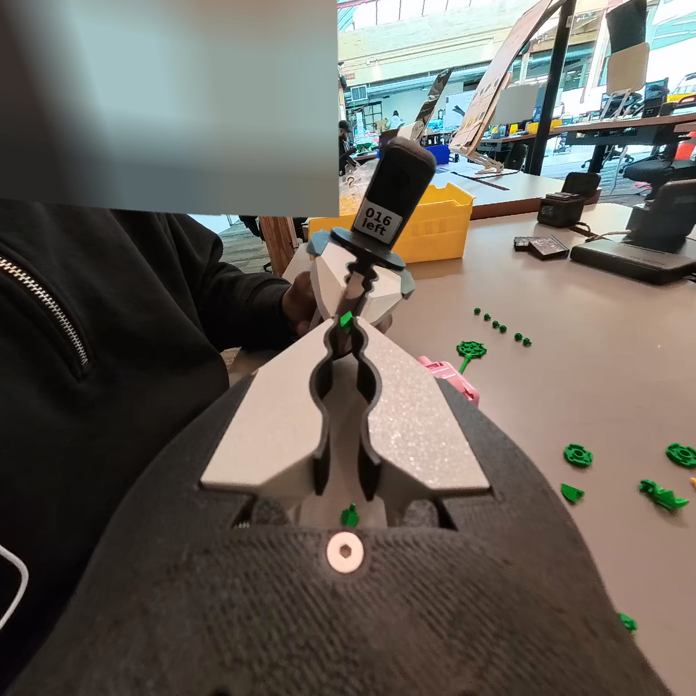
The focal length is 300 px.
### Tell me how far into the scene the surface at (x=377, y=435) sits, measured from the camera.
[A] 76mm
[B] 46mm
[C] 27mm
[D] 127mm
A

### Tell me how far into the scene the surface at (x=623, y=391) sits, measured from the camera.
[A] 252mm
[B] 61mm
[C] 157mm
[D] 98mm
A

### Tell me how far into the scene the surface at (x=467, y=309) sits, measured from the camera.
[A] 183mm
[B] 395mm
B

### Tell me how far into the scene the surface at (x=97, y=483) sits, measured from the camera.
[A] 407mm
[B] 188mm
B

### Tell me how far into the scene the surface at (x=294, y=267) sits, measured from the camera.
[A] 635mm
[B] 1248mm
A

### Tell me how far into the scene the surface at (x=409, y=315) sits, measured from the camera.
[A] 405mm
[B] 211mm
A

